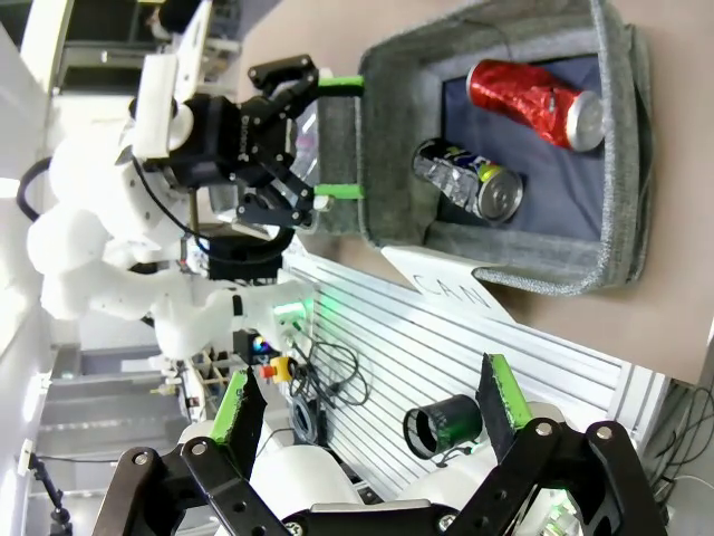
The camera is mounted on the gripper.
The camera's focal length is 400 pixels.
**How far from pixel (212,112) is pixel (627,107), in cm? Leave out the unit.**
30.0

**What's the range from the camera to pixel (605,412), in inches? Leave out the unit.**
16.4

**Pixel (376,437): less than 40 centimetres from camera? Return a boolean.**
False

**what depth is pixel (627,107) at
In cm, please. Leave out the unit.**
20.2

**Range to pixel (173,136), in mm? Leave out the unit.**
276

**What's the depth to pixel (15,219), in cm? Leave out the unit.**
382.4

